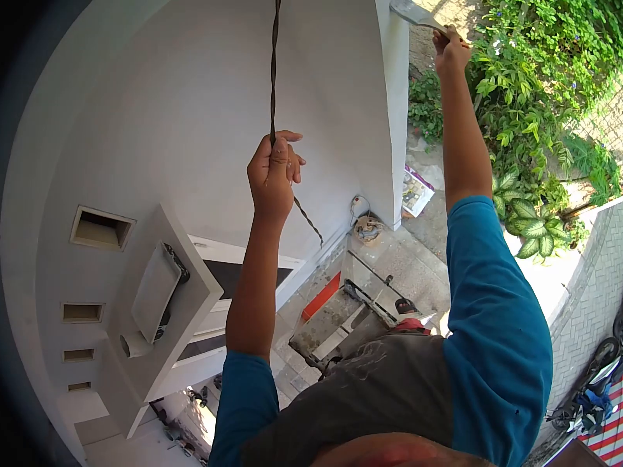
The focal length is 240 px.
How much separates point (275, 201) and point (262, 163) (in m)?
0.053

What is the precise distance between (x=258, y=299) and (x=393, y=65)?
0.647m

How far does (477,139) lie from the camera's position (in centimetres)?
32.3

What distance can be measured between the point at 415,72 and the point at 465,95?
2.682m

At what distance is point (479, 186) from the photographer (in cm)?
32.0

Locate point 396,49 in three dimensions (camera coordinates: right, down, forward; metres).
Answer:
(0.201, -0.475, 0.451)

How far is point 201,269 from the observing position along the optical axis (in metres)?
0.629

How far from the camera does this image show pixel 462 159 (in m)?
0.341

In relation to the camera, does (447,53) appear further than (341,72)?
No

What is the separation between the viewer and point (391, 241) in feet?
8.134

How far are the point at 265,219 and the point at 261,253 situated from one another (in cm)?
5.3

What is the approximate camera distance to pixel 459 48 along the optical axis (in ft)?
1.001

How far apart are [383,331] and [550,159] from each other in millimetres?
2719

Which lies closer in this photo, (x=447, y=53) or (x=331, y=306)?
(x=447, y=53)

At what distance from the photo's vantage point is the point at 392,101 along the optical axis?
25.57 inches

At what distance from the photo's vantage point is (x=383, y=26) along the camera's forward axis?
1.179ft

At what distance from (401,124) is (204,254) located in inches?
39.39

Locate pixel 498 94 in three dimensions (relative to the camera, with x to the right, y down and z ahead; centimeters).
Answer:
(154.6, -121.4, 131.2)

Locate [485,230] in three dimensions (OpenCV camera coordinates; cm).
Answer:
(22.6, -0.4, 25.5)

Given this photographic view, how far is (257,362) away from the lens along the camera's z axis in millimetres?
364
